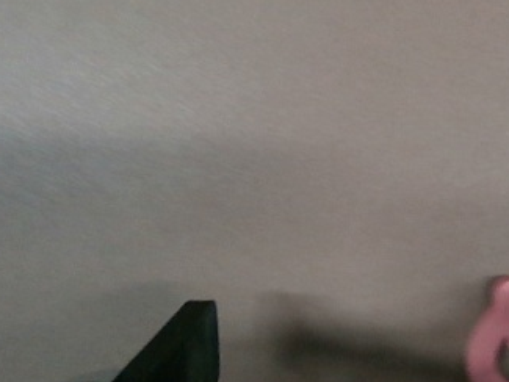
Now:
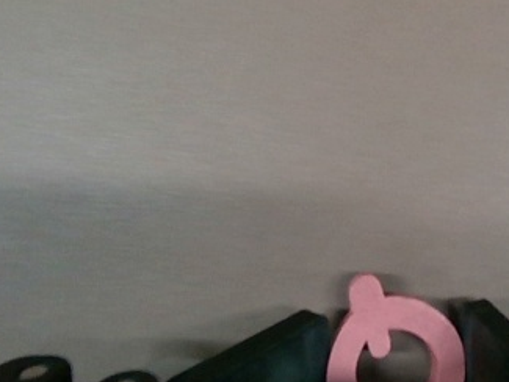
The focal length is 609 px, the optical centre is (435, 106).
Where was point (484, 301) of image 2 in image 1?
on the gripper
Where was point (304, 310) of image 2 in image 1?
on the gripper
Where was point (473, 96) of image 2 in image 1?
out of view
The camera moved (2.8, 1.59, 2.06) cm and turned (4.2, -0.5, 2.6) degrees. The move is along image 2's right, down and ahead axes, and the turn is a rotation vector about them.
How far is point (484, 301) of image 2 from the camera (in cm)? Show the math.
In image 1: it moves with the camera, so can't triangulate
Estimated depth ~ 14.9 cm
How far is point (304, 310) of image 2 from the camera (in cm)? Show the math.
In image 1: it moves with the camera, so can't triangulate
Estimated depth ~ 14.3 cm
